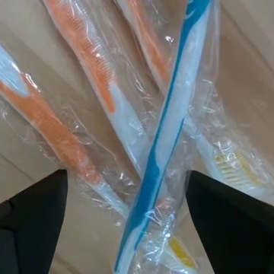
which way to nudge the arm for the toothbrushes near column 165, row 145, left or right
right
